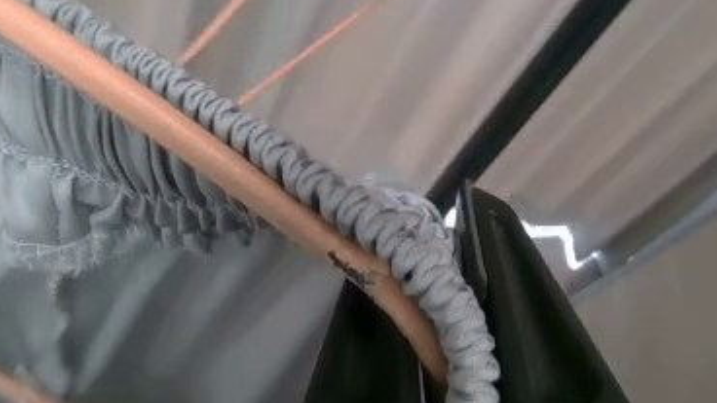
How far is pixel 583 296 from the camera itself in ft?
5.240

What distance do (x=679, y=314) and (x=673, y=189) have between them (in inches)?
13.73

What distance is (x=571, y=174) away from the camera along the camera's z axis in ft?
5.027

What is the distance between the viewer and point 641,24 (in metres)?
1.167

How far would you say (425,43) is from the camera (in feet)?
4.026

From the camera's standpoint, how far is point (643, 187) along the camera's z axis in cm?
156.5

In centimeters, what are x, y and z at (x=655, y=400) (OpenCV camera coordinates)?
(66.7, 44.7, 136.8)

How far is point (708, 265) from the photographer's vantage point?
132.4cm

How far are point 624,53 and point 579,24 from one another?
3.245 ft

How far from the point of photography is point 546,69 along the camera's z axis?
368mm

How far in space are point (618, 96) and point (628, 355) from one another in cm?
60.7

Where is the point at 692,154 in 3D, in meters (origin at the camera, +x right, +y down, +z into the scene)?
(0.789, -0.111, 1.460)

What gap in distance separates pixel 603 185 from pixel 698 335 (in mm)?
431

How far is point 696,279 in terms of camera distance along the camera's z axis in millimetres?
1345

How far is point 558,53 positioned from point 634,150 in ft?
4.041

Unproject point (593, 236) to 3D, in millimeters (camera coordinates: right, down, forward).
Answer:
(657, 99, 1739)

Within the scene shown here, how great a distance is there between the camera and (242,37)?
1.154 metres
